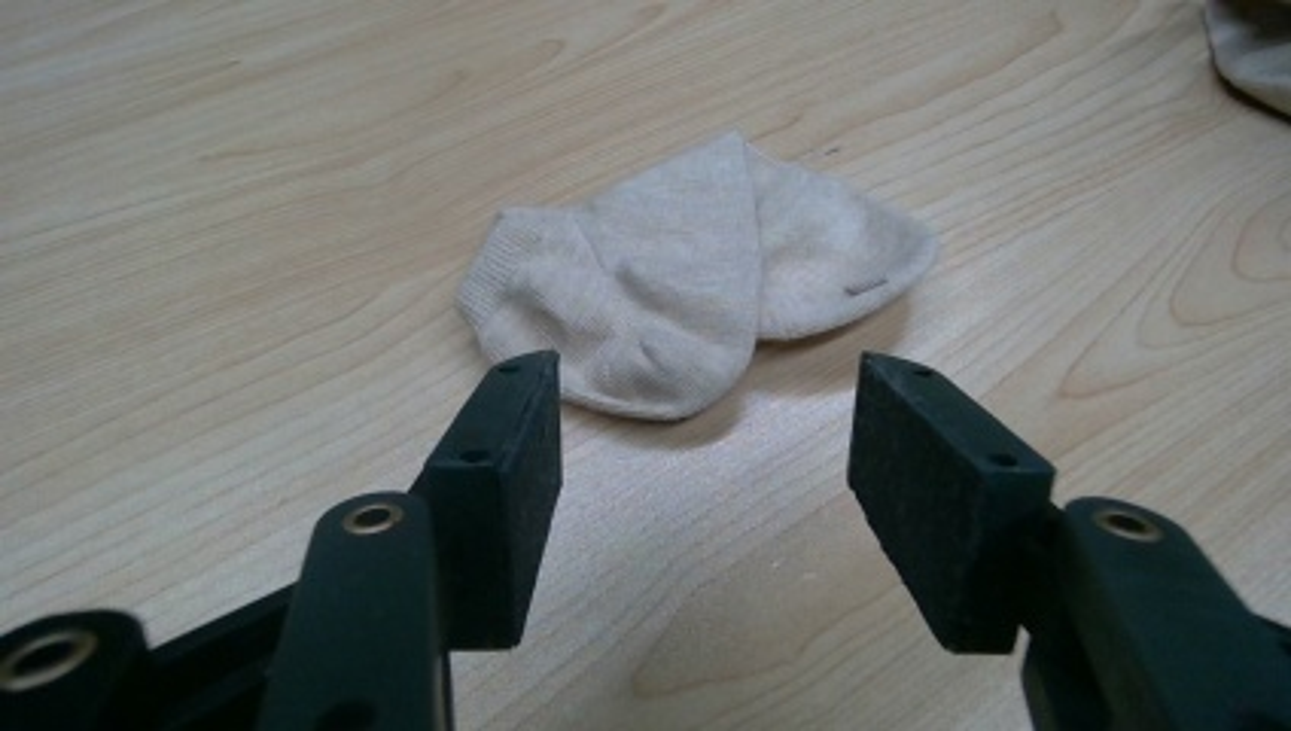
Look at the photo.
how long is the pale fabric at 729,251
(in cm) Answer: Around 12.4 centimeters long.
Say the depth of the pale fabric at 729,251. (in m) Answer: Roughly 0.178 meters.
